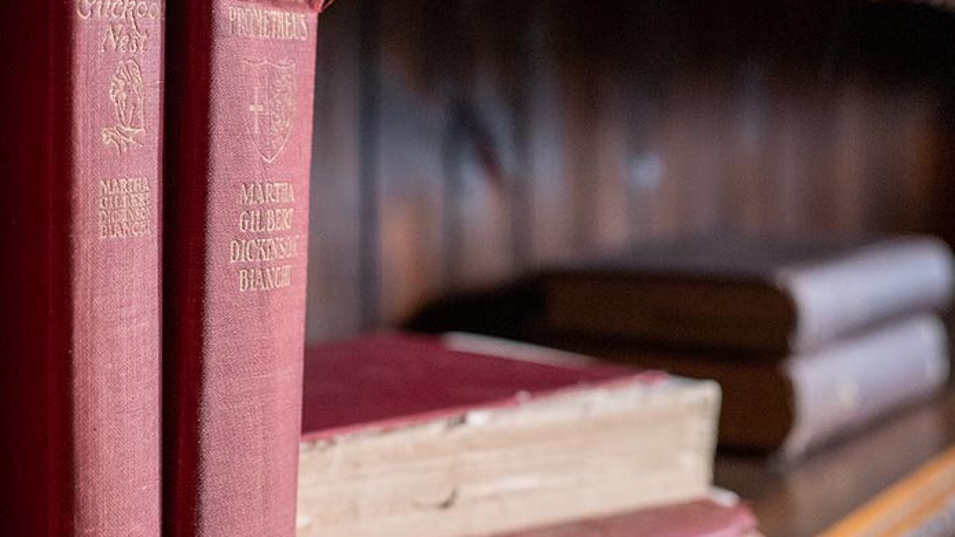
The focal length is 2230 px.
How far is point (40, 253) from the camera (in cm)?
43.6
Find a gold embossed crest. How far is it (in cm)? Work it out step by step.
Location: (271, 106)
Edges: (270, 164), (271, 62)
Size in the image = √((271 − 270)² + (164 − 62)²) = 102 px
Real size ≈ 2.1 cm
Distance from the camera = focal length × real size ÷ size in the image = 2230 × 2.1 ÷ 102 = 45.9 cm
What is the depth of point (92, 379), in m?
0.44
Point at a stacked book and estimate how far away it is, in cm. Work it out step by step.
Location: (499, 499)
Edges: (298, 506), (745, 506)
Size in the image = 745 − 298 = 447 px
Real size ≈ 12.2 cm
Distance from the camera = focal length × real size ÷ size in the image = 2230 × 12.2 ÷ 447 = 60.9 cm
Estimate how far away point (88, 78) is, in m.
0.43
